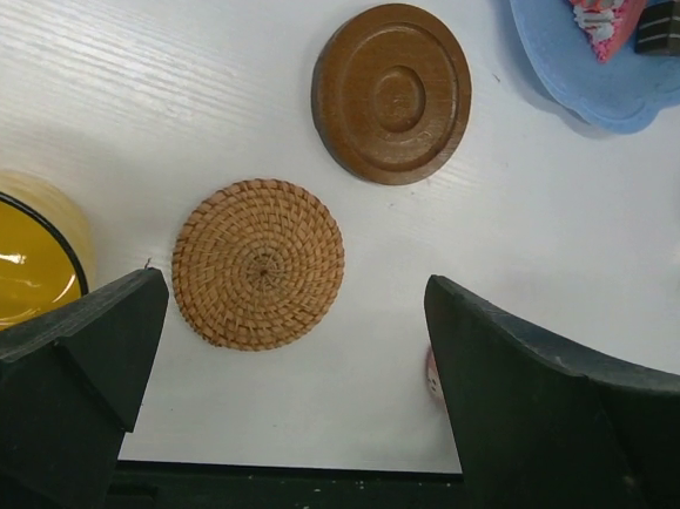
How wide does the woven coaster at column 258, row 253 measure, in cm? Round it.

11 cm

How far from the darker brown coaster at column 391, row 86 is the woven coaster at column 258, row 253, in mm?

132 mm

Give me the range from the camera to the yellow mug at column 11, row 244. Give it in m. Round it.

0.23 m

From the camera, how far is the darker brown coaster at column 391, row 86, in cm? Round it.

28 cm

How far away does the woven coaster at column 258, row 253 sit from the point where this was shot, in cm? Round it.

27 cm

